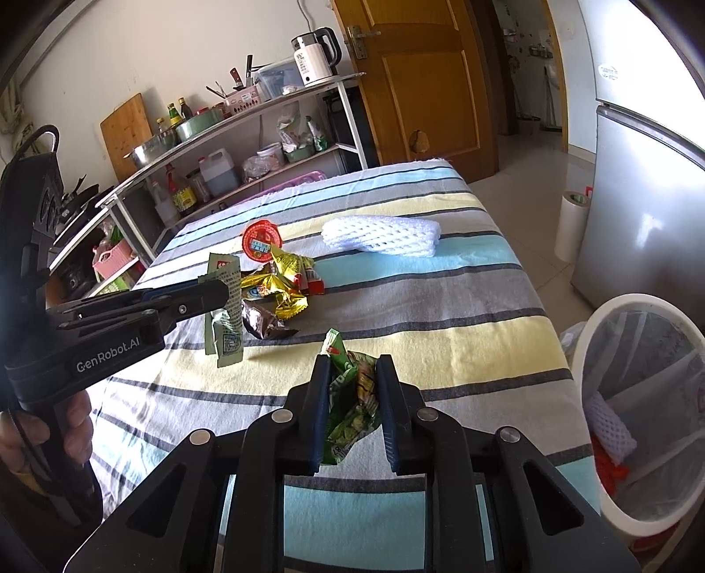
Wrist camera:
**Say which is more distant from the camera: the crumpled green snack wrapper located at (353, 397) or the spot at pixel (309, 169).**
spot at pixel (309, 169)

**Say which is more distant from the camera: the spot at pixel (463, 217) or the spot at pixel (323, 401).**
spot at pixel (463, 217)

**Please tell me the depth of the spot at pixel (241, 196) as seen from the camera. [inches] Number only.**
47.4

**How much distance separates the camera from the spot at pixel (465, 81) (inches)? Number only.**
39.2

